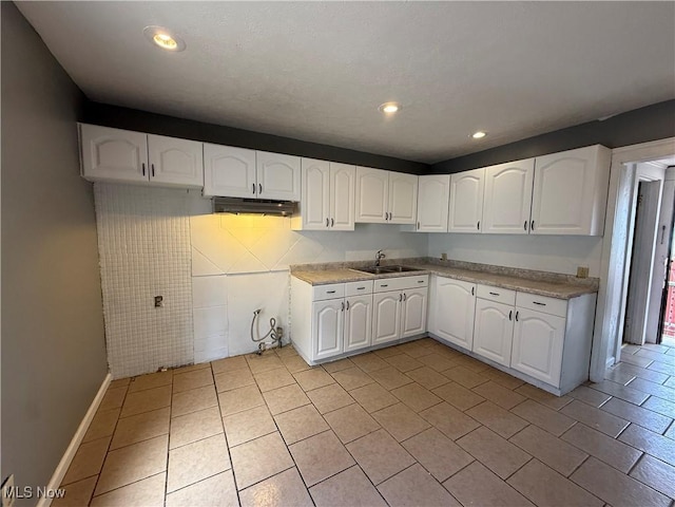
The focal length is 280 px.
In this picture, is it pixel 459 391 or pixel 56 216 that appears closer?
pixel 56 216

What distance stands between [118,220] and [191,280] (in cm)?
80

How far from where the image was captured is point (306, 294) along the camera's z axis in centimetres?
285

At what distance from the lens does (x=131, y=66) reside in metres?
1.74

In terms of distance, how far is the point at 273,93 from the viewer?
206 centimetres

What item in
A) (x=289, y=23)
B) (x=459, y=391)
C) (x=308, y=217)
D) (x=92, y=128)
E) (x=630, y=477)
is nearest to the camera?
(x=289, y=23)

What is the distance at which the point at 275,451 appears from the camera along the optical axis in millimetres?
1768

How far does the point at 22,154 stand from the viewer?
132 centimetres

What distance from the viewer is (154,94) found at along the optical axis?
2107mm

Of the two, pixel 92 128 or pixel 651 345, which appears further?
pixel 651 345

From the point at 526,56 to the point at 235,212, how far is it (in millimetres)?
2380

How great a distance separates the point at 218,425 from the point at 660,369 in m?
4.26

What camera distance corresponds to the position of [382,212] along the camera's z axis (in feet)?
11.3

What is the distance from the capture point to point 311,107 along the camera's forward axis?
2285mm

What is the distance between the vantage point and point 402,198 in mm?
3578

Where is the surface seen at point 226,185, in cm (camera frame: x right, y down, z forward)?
(-101, -62, 251)

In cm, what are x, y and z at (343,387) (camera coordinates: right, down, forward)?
(5, 120, 249)

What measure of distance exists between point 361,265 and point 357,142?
5.10 feet

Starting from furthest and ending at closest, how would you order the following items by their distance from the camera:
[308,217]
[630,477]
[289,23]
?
1. [308,217]
2. [630,477]
3. [289,23]

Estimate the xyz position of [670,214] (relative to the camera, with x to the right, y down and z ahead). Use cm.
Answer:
(395, -46, 328)

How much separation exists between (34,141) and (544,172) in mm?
3704

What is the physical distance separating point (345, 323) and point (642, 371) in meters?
3.04

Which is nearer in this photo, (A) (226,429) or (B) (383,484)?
(B) (383,484)
